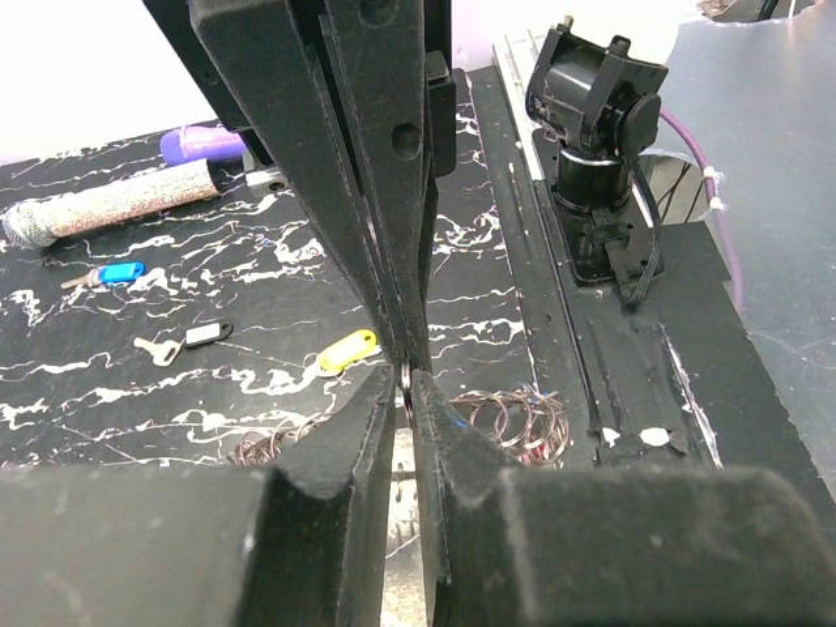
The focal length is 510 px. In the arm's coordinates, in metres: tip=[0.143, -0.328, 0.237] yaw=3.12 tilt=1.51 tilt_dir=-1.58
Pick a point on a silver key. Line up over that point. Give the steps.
Silver key: pixel (166, 352)
Where the gripper would land: (401, 380)
Gap right in the picture ≈ -0.257 m
Gap up in the picture ≈ 0.166 m
Picture right, in the arm's axes = (cos(yaw), sin(yaw)) = (cos(3.12), sin(3.12)) = (-1.000, 0.022)
Picture up, in the arm's axes = (-sin(yaw), cos(yaw)) = (-0.022, -1.000)
Move = gap right × picture right + gap up × picture up = -0.257 × (-1.000, 0.022) + 0.166 × (-0.022, -1.000) = (0.253, -0.172) m
New position = tip + move = (0.143, -0.328) + (0.253, -0.172) = (0.396, -0.500) m
Length of the move = √(0.253² + (-0.172)²) = 0.306 m
Lined up before the move (within 0.02 m)? 0.306 ≥ 0.02, so no
